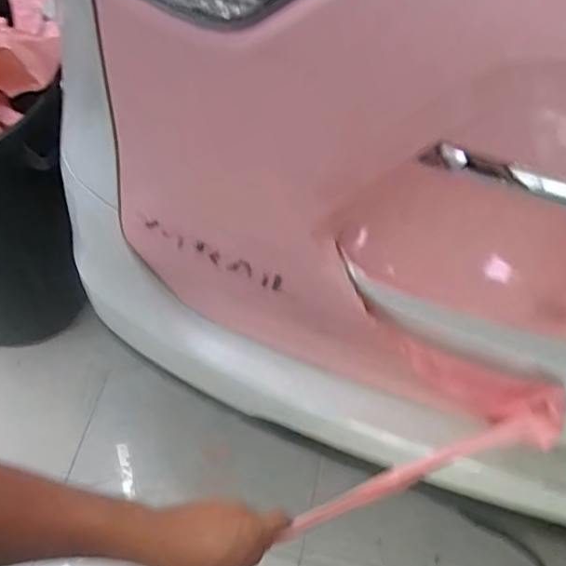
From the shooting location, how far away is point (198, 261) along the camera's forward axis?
68.8 centimetres

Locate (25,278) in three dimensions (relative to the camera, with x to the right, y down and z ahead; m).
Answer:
(-0.637, -0.009, 1.278)

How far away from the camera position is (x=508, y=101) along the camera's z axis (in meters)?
0.450

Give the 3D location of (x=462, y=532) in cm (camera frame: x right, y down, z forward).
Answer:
(40.5, 58.4, 127.5)

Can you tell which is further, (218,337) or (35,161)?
(35,161)

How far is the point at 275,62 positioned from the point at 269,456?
1.122m

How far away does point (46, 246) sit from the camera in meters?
1.213

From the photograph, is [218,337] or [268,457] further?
[268,457]

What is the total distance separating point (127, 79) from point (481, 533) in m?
1.214

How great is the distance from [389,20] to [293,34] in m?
0.067

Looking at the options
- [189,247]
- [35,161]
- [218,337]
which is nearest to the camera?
[189,247]

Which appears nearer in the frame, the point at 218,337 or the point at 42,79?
the point at 218,337

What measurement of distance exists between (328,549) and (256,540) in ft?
3.062

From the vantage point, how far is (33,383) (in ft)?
4.747

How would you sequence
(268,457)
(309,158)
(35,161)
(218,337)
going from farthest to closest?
(268,457), (35,161), (218,337), (309,158)

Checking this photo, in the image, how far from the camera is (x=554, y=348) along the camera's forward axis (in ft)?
2.027

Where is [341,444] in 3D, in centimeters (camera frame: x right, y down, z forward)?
(8.0, 23.7, 78.8)

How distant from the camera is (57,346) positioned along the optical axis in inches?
56.64

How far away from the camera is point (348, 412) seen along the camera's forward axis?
2.494 ft

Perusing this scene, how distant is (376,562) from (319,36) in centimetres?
117.3

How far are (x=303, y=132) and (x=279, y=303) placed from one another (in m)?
0.227

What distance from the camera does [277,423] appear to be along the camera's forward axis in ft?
2.700

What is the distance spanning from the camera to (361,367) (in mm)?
716
